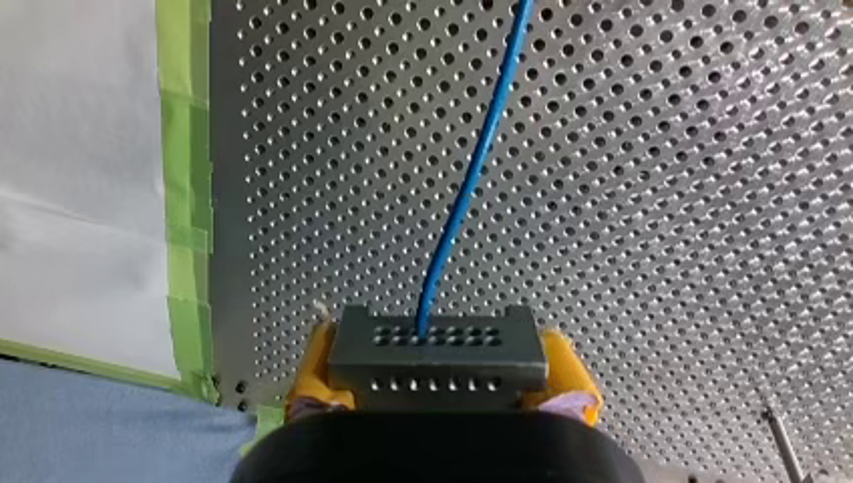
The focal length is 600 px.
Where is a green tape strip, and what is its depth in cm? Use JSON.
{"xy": [186, 202], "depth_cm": 53.7}
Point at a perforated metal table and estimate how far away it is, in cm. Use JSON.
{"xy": [652, 151], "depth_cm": 45.1}
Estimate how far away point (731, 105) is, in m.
0.425
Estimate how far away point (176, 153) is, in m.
0.509
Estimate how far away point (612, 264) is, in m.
0.510
